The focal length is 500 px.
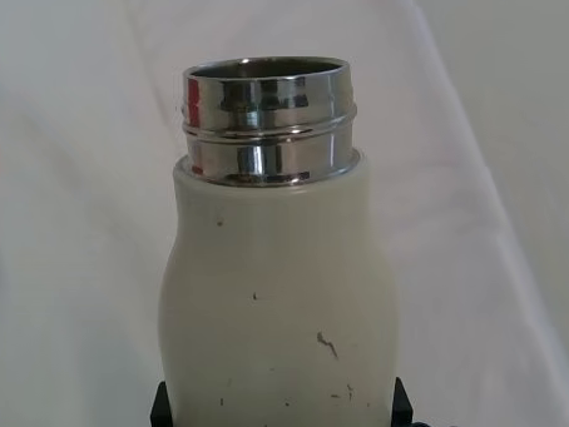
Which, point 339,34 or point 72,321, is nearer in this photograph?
point 72,321

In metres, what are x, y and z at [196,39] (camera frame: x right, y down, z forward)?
(-0.100, -0.196, 0.558)

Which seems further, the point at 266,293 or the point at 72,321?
the point at 72,321

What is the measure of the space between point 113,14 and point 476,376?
1.764 feet

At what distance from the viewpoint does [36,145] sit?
1.107 ft

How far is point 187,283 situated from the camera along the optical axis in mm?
119

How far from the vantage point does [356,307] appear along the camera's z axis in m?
0.118

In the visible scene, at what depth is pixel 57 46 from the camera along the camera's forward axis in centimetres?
41.2

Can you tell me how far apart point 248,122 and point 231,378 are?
0.061 m

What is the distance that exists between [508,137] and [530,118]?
1.14 inches

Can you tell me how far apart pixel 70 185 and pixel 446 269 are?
0.345 metres

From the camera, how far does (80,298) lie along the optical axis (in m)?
0.316

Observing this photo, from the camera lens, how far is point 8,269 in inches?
10.60

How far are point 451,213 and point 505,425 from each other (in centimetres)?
20.6

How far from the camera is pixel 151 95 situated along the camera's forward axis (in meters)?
0.561

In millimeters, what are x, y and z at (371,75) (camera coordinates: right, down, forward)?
(87, -138, 504)

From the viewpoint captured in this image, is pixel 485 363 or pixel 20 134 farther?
pixel 485 363

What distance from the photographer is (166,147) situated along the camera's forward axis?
0.546 meters

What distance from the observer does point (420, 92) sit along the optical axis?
1.614 ft

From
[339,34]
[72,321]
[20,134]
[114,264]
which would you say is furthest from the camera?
[339,34]

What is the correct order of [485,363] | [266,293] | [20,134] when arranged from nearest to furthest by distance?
[266,293]
[20,134]
[485,363]

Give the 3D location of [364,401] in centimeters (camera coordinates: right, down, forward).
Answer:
(2.1, 4.9, 12.7)

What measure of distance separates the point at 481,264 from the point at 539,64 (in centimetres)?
23.0
